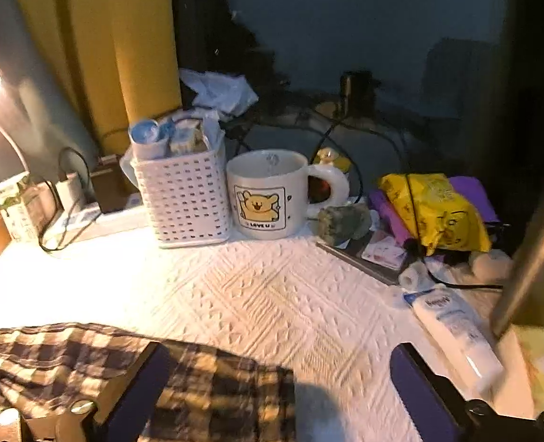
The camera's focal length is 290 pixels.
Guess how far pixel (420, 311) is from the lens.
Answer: Its depth is about 23 centimetres.
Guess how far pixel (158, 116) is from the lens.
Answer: Its depth is about 35 centimetres.
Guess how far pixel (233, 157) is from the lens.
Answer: Its depth is about 39 centimetres.
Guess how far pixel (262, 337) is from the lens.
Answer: Its depth is about 23 centimetres.
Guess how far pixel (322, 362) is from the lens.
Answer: Its depth is about 21 centimetres.
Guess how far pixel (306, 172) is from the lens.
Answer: Its depth is about 34 centimetres.
